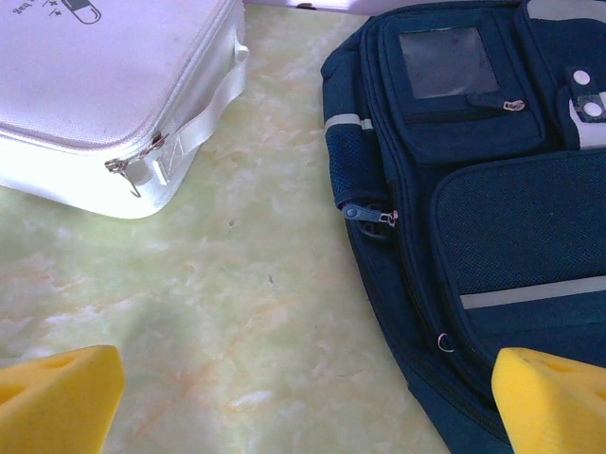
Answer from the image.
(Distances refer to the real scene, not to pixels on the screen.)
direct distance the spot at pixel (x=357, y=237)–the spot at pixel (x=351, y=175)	5.4 cm
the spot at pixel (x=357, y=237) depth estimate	30.0 cm
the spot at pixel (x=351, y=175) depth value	31.4 cm
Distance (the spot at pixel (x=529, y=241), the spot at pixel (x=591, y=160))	9.2 cm
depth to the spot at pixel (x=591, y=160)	28.5 cm
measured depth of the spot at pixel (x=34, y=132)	23.7 cm
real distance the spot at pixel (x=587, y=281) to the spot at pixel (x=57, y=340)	37.8 cm
